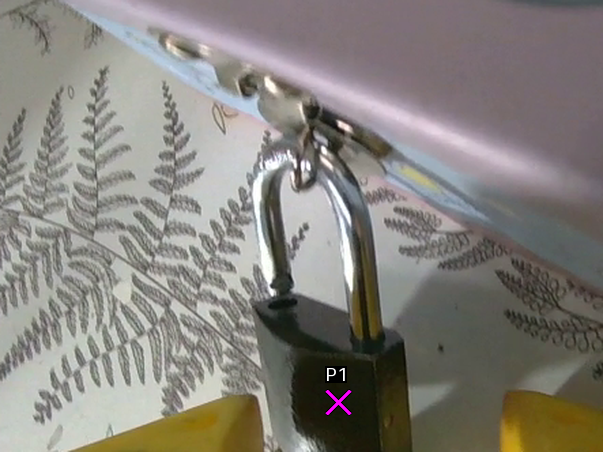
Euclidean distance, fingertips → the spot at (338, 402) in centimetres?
approximately 1.4 cm
